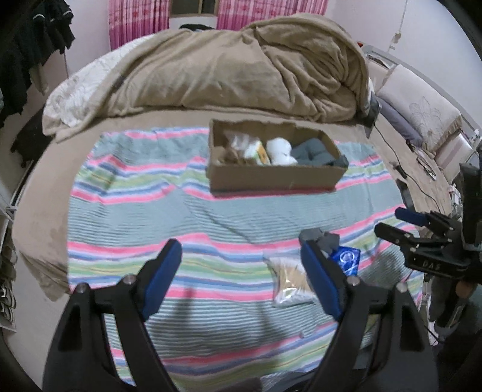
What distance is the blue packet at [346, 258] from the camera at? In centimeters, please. 26.4
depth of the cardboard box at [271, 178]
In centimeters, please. 30.0
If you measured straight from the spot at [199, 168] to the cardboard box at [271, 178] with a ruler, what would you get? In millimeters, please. 134
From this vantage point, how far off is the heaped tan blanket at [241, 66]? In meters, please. 0.449
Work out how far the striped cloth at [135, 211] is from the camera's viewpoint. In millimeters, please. 275
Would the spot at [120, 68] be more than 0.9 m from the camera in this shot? nope
